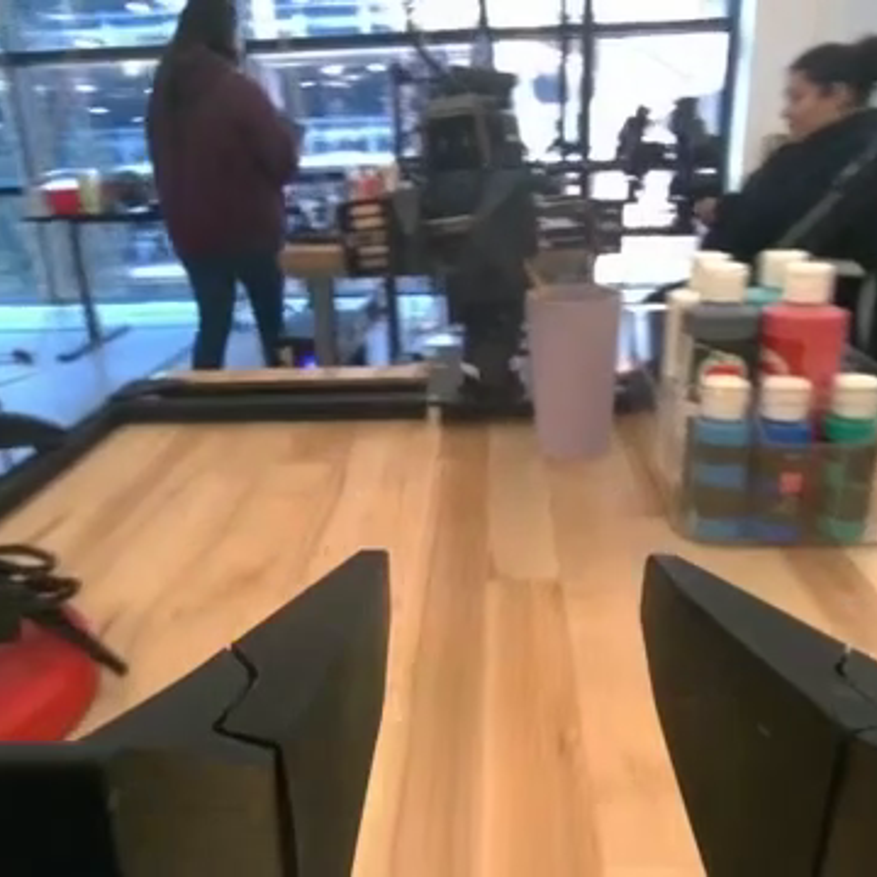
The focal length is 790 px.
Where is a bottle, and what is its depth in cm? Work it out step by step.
Position in the image: (785, 434)
Endpoints: (775, 543), (789, 375)
Size in pixels = sqrt((789 - 775)**2 + (543 - 375)**2) = 169 px
Physical size ~ 10.5 cm
Depth = focal length * physical size / size in pixels = 790 * 10.5 / 169 = 49.1 cm
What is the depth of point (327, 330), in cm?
215.3
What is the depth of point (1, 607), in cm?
34.7
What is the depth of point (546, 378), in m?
0.631
